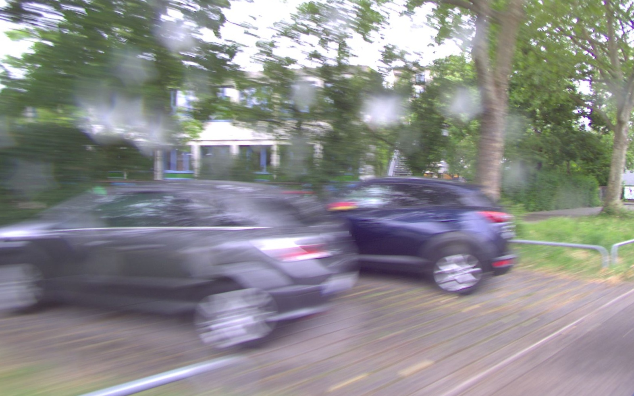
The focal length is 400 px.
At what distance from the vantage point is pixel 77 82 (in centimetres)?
619

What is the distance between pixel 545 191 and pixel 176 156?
26935 mm

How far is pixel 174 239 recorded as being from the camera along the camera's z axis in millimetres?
3649

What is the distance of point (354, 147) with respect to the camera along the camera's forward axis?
1155 centimetres

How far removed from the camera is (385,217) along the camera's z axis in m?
5.63

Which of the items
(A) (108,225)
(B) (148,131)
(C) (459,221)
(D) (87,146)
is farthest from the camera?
(B) (148,131)

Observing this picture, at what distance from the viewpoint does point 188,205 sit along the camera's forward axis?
3846 mm

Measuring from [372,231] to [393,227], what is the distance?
0.97 ft

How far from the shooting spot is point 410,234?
5.48m

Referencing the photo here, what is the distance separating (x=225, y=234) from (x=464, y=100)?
11.7 metres

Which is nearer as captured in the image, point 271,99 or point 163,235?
point 163,235

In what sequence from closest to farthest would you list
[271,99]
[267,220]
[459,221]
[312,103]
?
[267,220] < [459,221] < [312,103] < [271,99]

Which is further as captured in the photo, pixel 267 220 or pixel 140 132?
pixel 140 132

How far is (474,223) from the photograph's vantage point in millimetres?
5174

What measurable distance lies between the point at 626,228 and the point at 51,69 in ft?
54.2

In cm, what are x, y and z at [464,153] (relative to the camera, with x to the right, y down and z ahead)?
(723, -209, 1915)

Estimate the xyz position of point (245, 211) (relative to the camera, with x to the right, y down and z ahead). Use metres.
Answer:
(-0.64, 0.11, 3.65)

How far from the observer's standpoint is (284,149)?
11.4 meters

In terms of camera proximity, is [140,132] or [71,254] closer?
[71,254]

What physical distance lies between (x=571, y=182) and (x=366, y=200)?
21.2 meters

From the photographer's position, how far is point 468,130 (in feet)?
50.8

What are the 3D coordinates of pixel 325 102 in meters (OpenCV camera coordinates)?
(0.26, -2.90, 12.49)

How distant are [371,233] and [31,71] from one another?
710 centimetres
